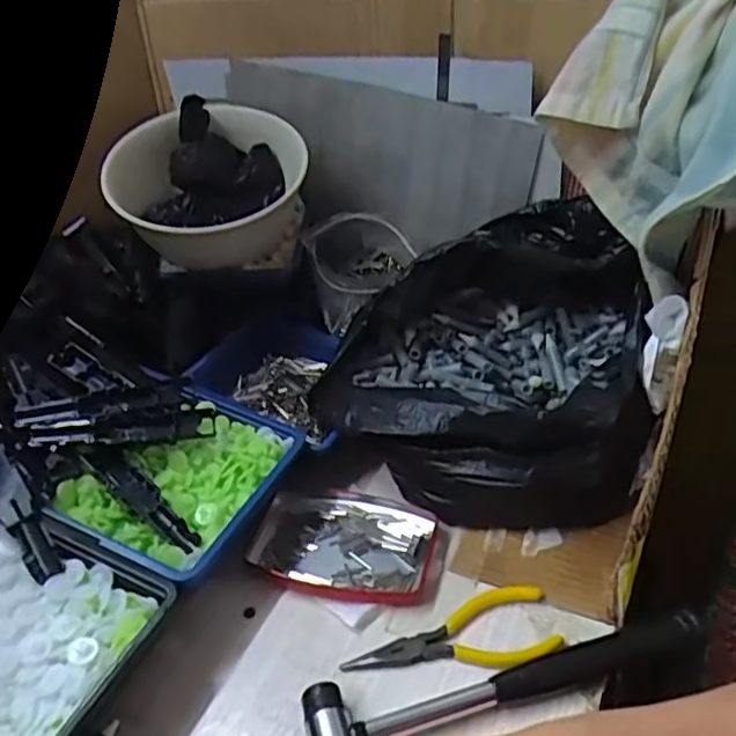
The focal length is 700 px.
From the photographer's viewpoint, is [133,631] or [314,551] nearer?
[133,631]

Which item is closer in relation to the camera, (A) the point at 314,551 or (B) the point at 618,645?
(B) the point at 618,645

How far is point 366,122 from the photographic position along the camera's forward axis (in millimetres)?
614

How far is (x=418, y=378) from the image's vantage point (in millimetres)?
555

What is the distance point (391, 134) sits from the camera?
615 mm

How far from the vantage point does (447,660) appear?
0.41 m

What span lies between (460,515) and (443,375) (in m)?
0.11

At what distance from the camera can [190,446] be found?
49.7cm

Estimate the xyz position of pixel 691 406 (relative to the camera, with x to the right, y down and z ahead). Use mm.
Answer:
(331, 40, 719)

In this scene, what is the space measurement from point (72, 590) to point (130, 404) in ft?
0.45

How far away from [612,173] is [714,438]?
35.2 cm

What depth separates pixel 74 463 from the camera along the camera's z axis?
1.527 feet

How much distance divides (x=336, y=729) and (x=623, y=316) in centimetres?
36.8

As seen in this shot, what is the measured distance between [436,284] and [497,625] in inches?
12.23

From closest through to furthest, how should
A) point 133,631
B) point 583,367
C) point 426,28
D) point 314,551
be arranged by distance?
1. point 133,631
2. point 314,551
3. point 583,367
4. point 426,28

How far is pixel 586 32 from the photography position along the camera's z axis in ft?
1.71

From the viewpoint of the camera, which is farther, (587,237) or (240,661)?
(587,237)

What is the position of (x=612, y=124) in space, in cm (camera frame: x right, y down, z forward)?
(17.6, -17.5, 50.6)

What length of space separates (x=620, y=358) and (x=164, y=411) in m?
0.32

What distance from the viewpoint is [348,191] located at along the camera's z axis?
0.66 meters

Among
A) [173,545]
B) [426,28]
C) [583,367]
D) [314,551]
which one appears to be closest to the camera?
[173,545]

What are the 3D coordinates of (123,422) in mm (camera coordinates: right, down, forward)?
(-170, 38, 489)

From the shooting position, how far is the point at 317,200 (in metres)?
0.66
